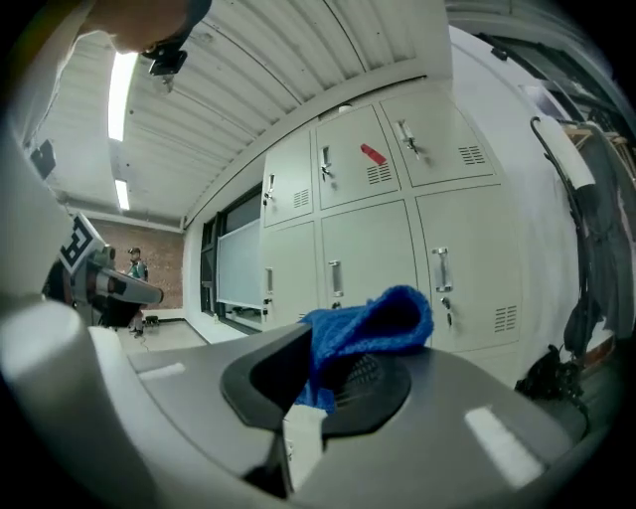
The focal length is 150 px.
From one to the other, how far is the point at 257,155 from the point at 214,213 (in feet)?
4.958

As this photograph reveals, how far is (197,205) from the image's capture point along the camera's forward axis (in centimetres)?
217.9

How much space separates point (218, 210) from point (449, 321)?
2.972 meters

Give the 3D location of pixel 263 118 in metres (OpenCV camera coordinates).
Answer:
(-0.598, -1.436, 1.232)

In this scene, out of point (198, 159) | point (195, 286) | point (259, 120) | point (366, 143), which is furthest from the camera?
point (195, 286)

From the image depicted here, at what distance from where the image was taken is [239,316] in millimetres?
1998

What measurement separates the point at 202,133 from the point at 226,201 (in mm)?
1059

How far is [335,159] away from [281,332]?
1.830ft

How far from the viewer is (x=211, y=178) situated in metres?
1.838

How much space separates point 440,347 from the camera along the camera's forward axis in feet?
0.982

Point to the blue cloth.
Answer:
[374,319]

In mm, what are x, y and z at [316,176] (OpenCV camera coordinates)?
(-12, -281, 516)

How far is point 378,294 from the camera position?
39.6 centimetres

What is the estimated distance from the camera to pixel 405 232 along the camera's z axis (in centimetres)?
37.0

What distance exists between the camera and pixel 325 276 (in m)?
0.475

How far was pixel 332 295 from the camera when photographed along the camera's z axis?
0.458m

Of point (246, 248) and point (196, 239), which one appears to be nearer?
point (246, 248)

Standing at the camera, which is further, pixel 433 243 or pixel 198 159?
pixel 198 159
